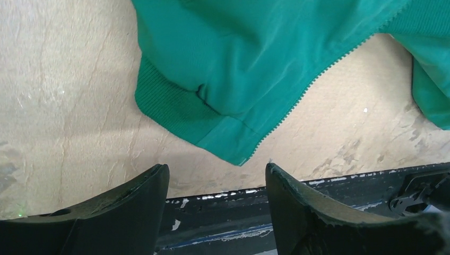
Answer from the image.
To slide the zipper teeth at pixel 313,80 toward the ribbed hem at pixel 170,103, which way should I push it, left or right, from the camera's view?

left

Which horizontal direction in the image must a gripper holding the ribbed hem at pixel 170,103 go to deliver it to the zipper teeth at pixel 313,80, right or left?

right

